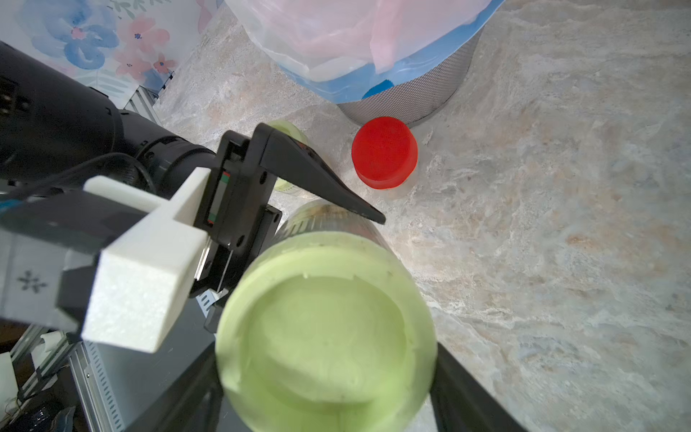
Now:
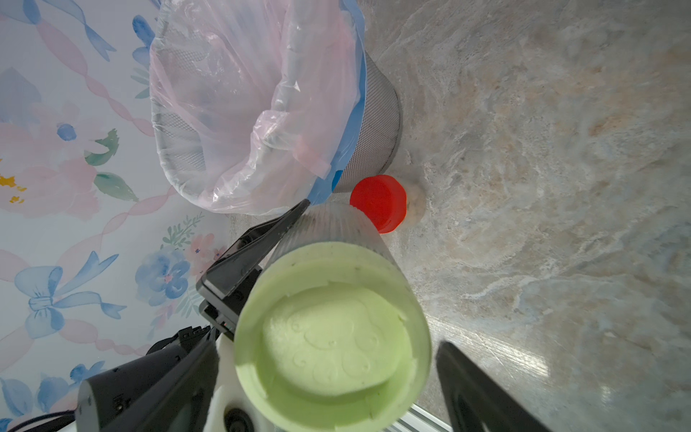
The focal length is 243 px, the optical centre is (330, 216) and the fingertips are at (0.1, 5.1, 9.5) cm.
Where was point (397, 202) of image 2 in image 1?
[405, 168]
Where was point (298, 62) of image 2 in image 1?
out of view
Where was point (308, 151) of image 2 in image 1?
[389, 22]
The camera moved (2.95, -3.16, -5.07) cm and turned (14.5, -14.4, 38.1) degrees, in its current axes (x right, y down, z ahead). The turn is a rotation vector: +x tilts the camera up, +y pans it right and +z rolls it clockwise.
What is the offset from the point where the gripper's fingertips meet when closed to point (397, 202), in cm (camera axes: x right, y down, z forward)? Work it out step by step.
Same point in image 1: (405, 168)
Lens distortion: small
With the camera's turn undone = (405, 168) rotated by (-14.5, 14.4, -38.1) degrees = (439, 166)
Shift in x = 439 - 397 = 42 px
Pixels from centre = 439 - 330 = 109 px
Depth = (focal length × move right - pixels from centre × move ahead) / shift = (243 × 2.95 - 109 × (-5.07)) / 42 = (716.85 - (-552.63)) / 42 = 1269.48 / 42 = 30.2 cm
Right of the camera ≈ 8.4 cm
Down from the camera ≈ -1.6 cm
Offset = (right, down, depth) - fingertips = (8.4, -1.6, 30.2) - (0.1, 5.1, 9.5) = (8.3, -6.7, 20.7) cm
Between the fingers? no
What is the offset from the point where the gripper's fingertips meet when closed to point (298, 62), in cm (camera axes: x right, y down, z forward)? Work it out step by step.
Same point in image 1: out of view, so can't triangulate
Depth by eye ≈ 17.1 cm
Right of the camera ≈ -2.3 cm
Down from the camera ≈ -10.2 cm
Offset = (right, down, depth) - fingertips = (-2.3, -10.2, 17.1) - (0.1, 5.1, 9.5) = (-2.4, -15.3, 7.6) cm
Between the fingers? no
